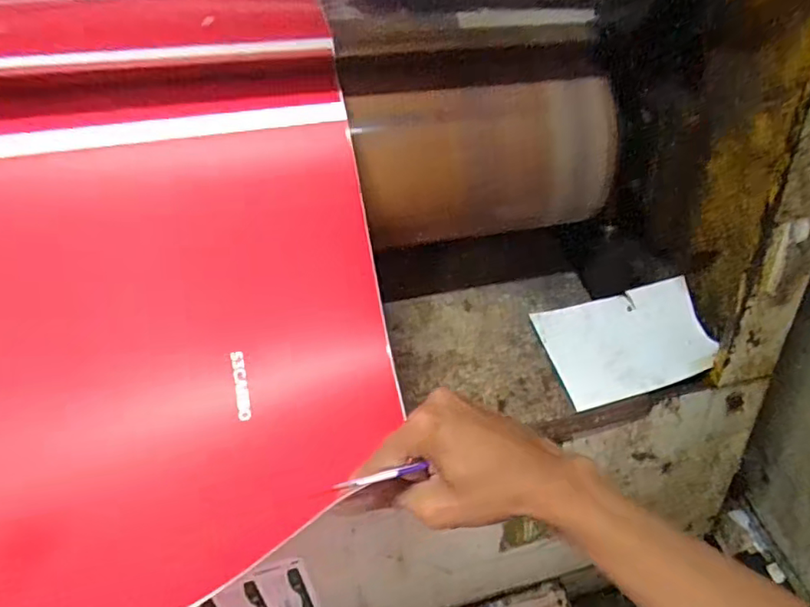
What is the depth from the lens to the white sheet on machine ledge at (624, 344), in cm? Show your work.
Edge pixels: (553, 366), (701, 323)
True size across the view ≈ 19.6 cm
Size in the image = √((701 − 553)² + (366 − 323)²) = 154 px
Focal length ≈ 580 px
Depth = focal length × true size / size in the image = 580 × 19.6 / 154 = 73.8 cm
